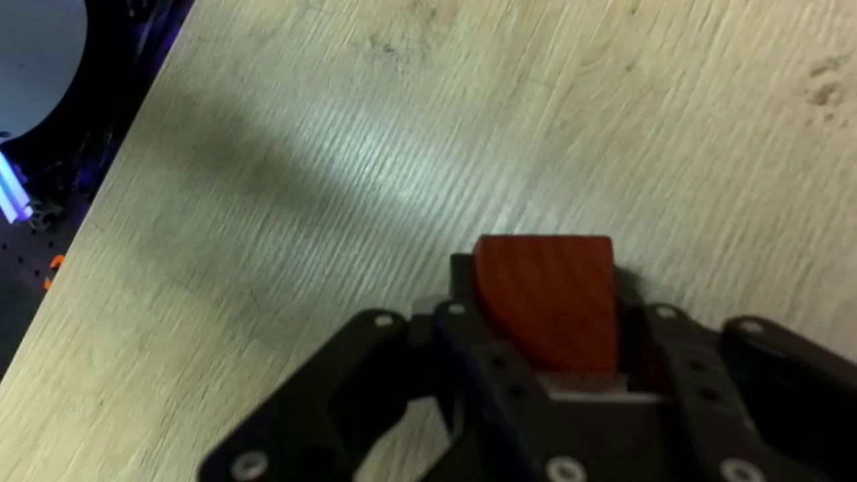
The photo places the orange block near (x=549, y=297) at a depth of 14 centimetres.
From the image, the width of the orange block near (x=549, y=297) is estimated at 4 centimetres.
